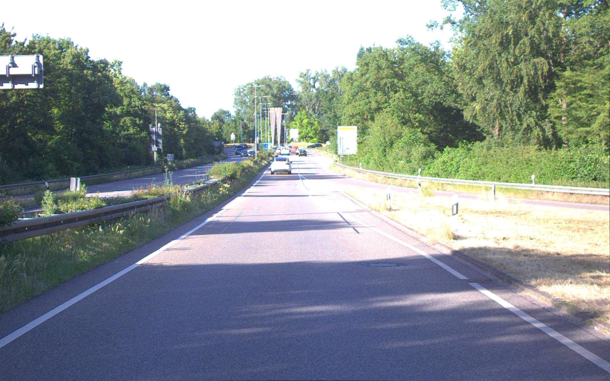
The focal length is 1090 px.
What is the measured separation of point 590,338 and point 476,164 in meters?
61.7

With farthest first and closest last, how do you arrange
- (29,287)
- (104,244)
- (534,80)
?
(534,80), (104,244), (29,287)

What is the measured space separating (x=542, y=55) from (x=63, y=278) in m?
63.8

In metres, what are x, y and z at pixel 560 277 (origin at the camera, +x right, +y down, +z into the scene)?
(3.60, 1.26, 15.20)

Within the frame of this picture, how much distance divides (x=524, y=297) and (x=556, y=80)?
65.1 metres

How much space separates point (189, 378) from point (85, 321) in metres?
3.42

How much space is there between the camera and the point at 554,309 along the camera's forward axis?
1243 cm

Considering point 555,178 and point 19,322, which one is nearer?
point 19,322

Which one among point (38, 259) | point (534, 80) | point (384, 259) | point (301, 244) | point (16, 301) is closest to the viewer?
point (16, 301)

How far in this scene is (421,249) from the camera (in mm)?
21456

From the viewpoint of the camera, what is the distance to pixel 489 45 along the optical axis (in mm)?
74122

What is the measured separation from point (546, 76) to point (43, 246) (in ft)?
196

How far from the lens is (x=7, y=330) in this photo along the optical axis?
1049 centimetres

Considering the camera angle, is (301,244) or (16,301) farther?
(301,244)

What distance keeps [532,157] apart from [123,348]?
56875 millimetres

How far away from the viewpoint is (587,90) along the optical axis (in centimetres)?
7379

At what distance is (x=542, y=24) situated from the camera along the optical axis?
73570 millimetres

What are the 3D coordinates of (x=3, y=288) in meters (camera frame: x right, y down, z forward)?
(-3.56, 1.21, 12.93)

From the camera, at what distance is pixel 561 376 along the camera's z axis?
8.33 m

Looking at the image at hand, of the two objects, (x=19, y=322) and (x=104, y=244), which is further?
(x=104, y=244)

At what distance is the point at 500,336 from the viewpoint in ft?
33.7

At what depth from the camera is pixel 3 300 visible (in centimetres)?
1237

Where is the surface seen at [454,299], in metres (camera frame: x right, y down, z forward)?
(1.85, 1.37, 13.28)
